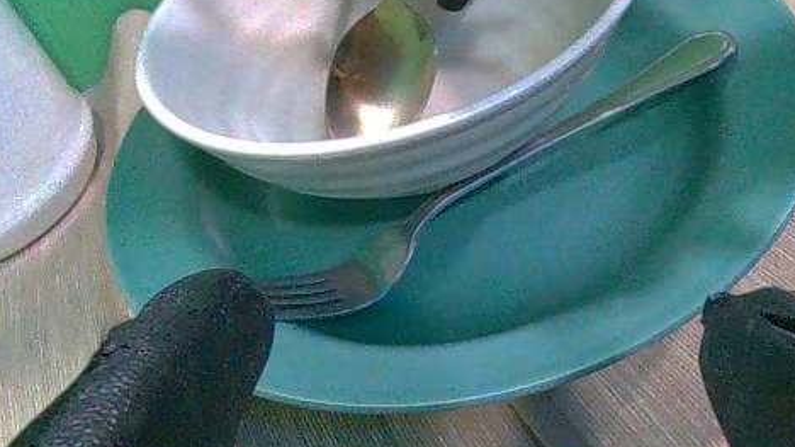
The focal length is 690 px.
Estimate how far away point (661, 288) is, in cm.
15.7
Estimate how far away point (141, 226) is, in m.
0.21
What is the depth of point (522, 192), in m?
0.21
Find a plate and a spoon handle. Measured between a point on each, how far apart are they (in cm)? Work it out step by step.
Plate: pixel (595, 248), depth ≈ 18.9 cm
Spoon handle: pixel (704, 51), depth ≈ 20.9 cm
Gap across the image ≈ 7.1 cm
Depth gap = 20.9 − 18.9 = 2.0 cm
Straight-line distance = √(gap across the image² + depth gap²) = √(7.1² + 2.0²) = 7.4 cm
